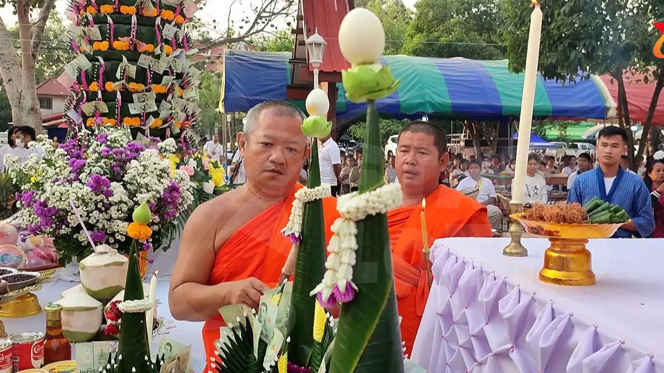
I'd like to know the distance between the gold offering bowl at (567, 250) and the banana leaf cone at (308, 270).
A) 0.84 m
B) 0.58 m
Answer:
B) 0.58 m
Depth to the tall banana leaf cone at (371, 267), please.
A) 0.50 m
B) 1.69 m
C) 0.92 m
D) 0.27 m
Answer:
C) 0.92 m
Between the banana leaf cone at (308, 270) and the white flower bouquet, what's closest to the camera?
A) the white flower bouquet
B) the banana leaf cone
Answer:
B) the banana leaf cone
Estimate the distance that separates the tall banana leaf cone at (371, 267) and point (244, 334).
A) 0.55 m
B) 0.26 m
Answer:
A) 0.55 m
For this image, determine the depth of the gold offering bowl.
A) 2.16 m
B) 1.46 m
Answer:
B) 1.46 m
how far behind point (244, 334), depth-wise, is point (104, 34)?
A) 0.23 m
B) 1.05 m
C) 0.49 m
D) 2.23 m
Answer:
D) 2.23 m
